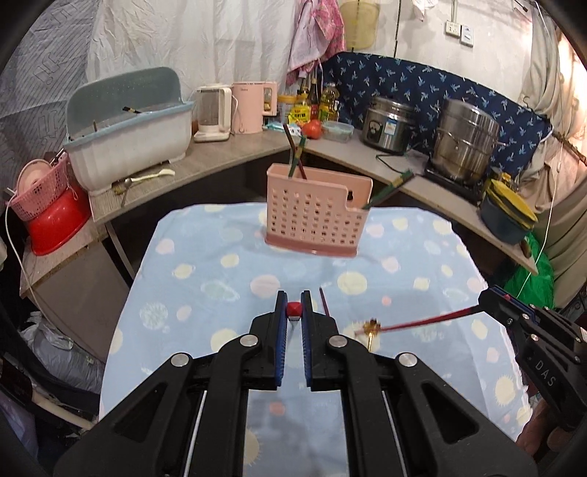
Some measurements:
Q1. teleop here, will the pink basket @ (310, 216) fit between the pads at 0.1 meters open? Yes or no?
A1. No.

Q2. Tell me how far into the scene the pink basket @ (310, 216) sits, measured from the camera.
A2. Around 39.5 centimeters.

